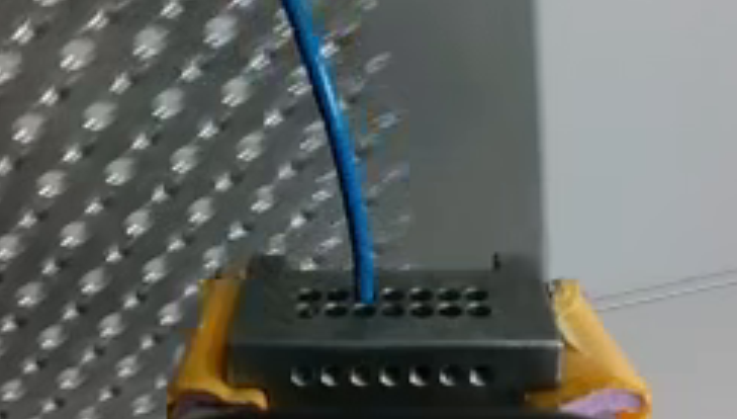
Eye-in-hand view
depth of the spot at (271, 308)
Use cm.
around 11.8 centimeters
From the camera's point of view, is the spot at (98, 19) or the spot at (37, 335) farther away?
the spot at (37, 335)
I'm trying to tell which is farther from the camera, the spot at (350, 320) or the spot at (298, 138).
the spot at (298, 138)
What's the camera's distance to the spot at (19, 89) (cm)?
around 25.7 centimeters
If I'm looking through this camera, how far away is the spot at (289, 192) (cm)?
around 29.2 centimeters
